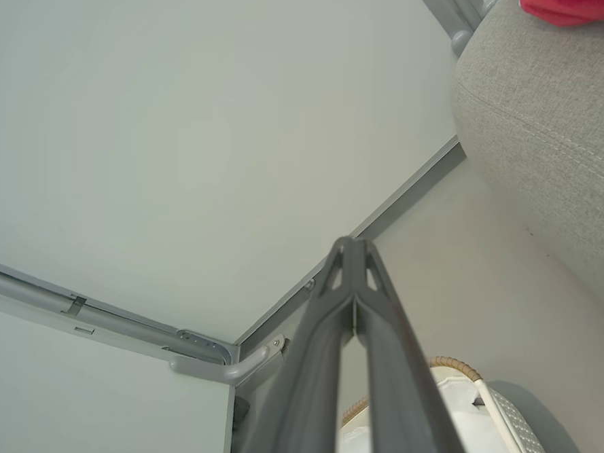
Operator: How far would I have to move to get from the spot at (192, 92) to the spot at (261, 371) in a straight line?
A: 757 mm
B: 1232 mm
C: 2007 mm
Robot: A: 757 mm
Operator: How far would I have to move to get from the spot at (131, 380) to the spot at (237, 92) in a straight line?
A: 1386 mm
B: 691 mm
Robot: B: 691 mm
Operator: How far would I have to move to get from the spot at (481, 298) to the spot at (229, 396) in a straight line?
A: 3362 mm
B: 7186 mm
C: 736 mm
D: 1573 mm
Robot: C: 736 mm
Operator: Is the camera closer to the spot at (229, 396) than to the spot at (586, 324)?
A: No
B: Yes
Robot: A: No
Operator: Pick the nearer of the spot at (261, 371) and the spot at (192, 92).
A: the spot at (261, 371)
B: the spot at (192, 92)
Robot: B: the spot at (192, 92)
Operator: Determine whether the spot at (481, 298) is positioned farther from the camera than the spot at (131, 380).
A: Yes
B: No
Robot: B: No
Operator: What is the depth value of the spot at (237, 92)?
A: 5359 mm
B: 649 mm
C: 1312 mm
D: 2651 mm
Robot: B: 649 mm
